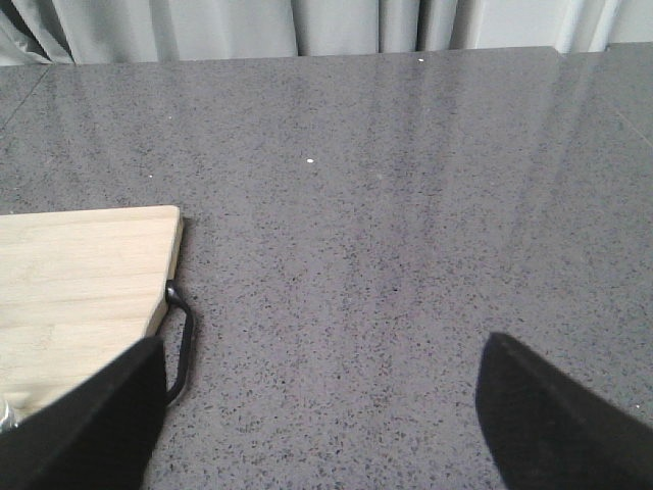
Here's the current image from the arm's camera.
1. Tell me the distance from the viewpoint to pixel (164, 404). In mm, please. Reply in plain English.
Pixel (164, 404) has a depth from the camera of 112 mm.
2. Quick one: depth of pixel (223, 187)? In mm, please. Reply in plain English.
The photo places pixel (223, 187) at a depth of 463 mm.
3. please estimate depth for pixel (403, 294)
In mm, please. Reply in plain English.
Measured from the camera, pixel (403, 294) is 366 mm away.
4. So how far away from us is pixel (61, 439) in this picture? In mm, please. Reply in plain English.
The estimated depth of pixel (61, 439) from the camera is 73 mm.
5. Could you work out the distance between pixel (177, 222) and pixel (161, 161)? In mm, please. Reply in plain English.
Measured in 3D, the distance from pixel (177, 222) to pixel (161, 161) is 120 mm.
6. Depth estimate for pixel (636, 234), please. In mm, please. Reply in plain English.
Looking through the camera, pixel (636, 234) is about 411 mm away.
